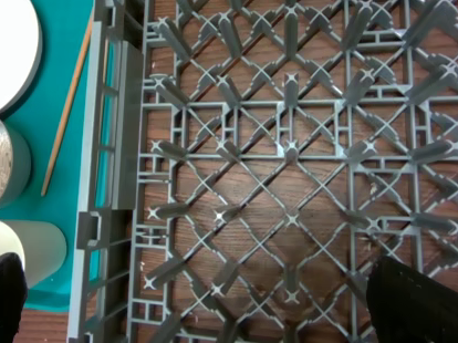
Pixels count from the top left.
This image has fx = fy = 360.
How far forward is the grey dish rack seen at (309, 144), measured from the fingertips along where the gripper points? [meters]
about 0.235m

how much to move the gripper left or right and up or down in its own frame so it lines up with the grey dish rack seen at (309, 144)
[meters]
right 0.106m, down 0.071m

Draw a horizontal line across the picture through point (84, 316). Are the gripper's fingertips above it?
yes

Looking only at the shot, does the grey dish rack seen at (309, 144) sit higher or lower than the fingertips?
higher

